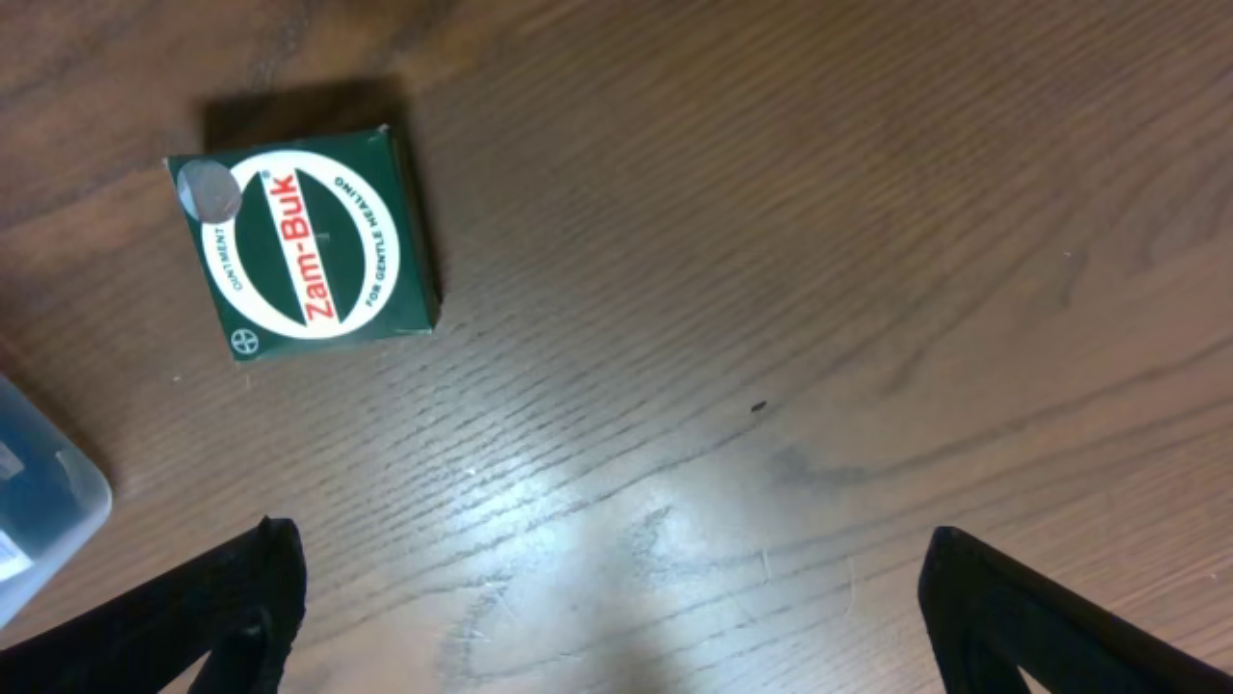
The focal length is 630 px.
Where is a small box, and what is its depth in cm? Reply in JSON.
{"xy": [314, 261], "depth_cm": 18.3}
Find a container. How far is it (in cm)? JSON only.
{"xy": [52, 484], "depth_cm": 20.6}
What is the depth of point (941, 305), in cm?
24.4
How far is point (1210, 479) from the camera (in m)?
0.293
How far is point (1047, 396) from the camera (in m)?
0.265
